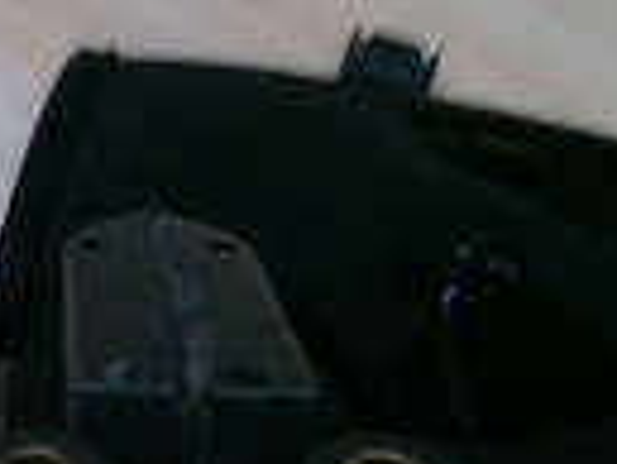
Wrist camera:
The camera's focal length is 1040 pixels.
how far away is the spot at pixel (595, 40) from the camera in this shot
Its depth is about 18.2cm.
distance from camera to the spot at pixel (581, 351)?
Depth: 11.9cm.
How far do you reckon the spot at pixel (595, 40) is from the black fabric glove located at (279, 193)?
About 8.0cm apart.
From where this photo was taken, how far away is the black fabric glove located at (279, 193)?
12.3cm from the camera.
depth of the spot at pixel (566, 389)
The camera is 11.8cm from the spot at pixel (566, 389).
